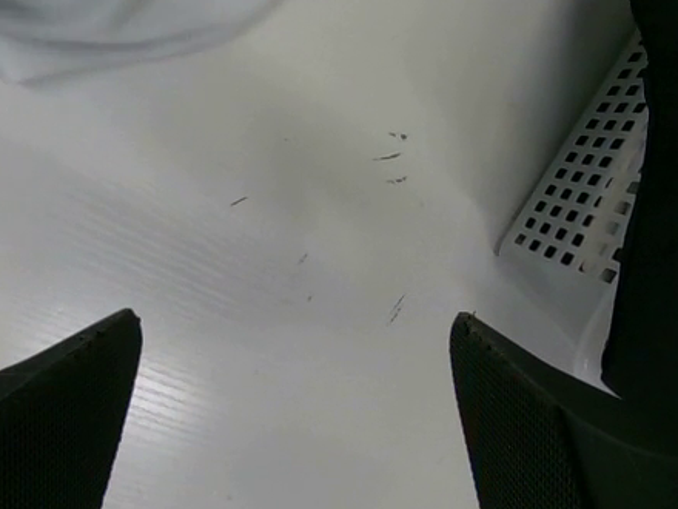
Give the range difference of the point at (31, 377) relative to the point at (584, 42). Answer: Depth difference is -241mm.
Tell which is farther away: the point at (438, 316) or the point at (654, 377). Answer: The point at (438, 316) is farther.
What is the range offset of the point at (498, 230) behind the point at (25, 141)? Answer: Just about 142mm.
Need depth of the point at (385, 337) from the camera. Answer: Its depth is about 348mm.
